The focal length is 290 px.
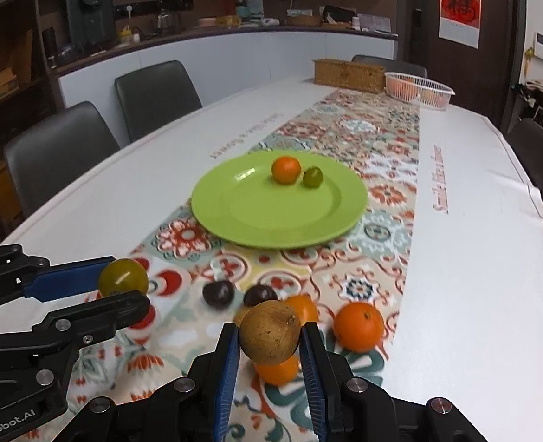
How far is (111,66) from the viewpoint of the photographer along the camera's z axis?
892 mm

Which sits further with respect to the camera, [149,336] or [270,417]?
[149,336]

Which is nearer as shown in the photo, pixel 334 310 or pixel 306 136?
pixel 334 310

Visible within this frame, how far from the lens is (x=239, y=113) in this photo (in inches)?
27.56

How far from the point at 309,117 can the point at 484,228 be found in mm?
465

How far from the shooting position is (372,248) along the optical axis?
29.8cm

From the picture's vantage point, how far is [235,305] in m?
0.247

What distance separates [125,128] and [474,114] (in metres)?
1.408

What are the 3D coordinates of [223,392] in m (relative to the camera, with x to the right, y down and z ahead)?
(-0.014, 0.050, 0.073)

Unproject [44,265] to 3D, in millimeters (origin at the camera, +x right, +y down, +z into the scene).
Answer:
(-119, 19, 114)

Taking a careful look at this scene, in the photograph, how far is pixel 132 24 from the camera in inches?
48.65

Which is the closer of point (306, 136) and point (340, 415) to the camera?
point (340, 415)

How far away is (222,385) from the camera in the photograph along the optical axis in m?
0.074

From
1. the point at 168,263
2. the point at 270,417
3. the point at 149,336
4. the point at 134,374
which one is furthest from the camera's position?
the point at 168,263

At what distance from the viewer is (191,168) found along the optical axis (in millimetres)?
463

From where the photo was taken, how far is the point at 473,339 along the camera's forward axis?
19.9 centimetres

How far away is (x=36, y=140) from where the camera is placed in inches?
25.30

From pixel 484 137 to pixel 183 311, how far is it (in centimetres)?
86.7

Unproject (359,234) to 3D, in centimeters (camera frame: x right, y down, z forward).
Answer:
(10.0, 1.5, 31.5)

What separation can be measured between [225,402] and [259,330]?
3.6 centimetres

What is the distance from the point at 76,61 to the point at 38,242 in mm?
845

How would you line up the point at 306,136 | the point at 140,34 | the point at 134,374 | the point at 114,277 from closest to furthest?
the point at 114,277 < the point at 134,374 < the point at 306,136 < the point at 140,34

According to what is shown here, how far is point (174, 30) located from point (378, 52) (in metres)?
1.300
